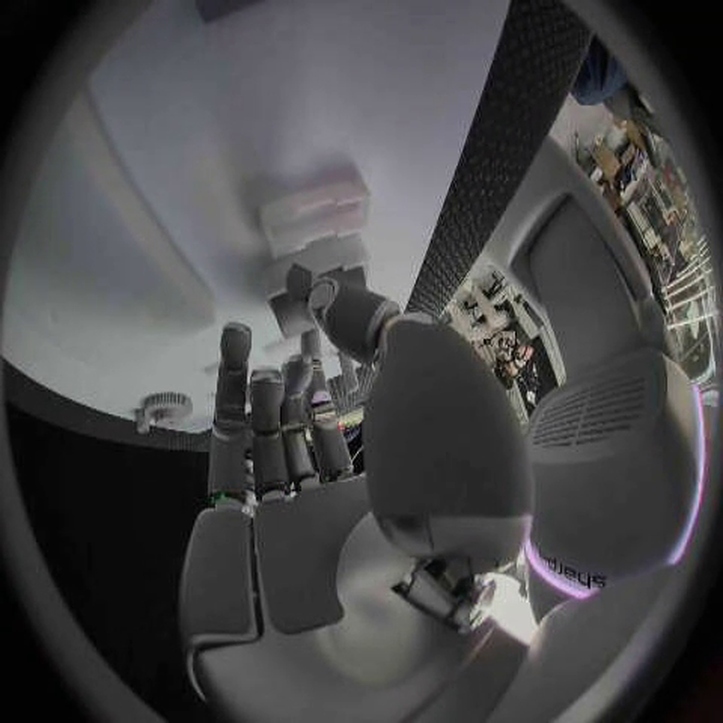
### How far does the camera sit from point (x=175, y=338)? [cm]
around 11.9cm

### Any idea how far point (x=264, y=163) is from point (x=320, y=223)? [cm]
around 3.8cm

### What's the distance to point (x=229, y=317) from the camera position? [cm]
around 13.4cm

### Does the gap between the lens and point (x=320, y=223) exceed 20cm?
nope

